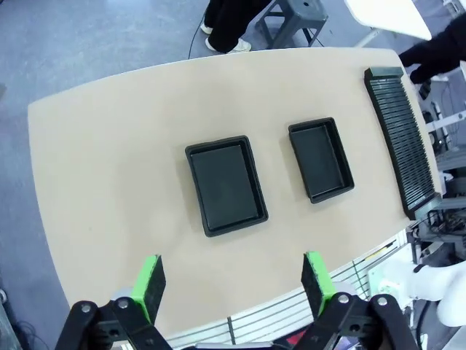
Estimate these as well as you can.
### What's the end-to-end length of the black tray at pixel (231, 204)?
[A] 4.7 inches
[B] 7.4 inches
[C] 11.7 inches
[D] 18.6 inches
[B] 7.4 inches

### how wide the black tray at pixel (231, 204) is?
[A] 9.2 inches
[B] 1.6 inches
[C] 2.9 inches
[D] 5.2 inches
[D] 5.2 inches

